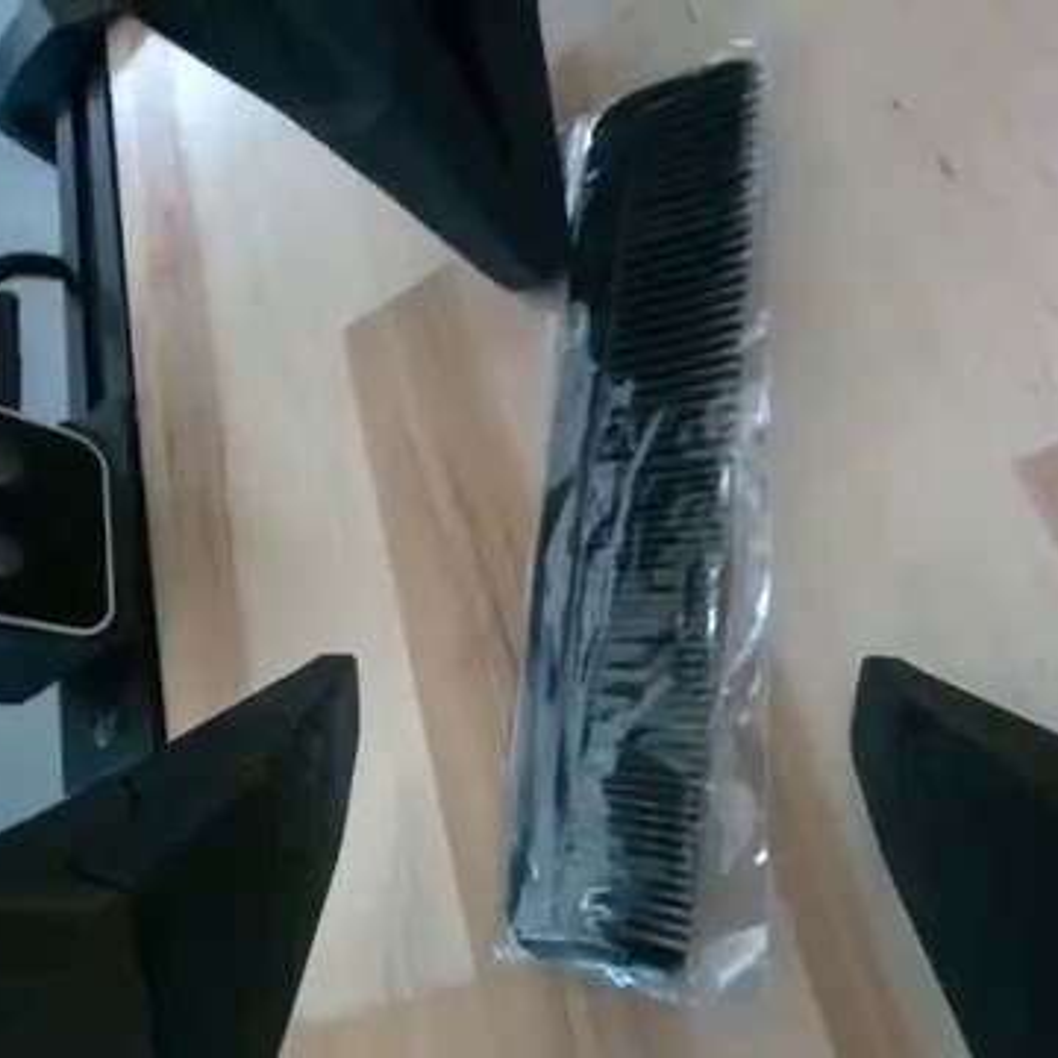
The length of the dark comb is what? (in millimetres) No need to be exact. Answer in JSON. -> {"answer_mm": 129}
I want to know how far the dark comb is from the camera. (in millimetres) No need to be exact. Answer in JSON. -> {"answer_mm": 127}
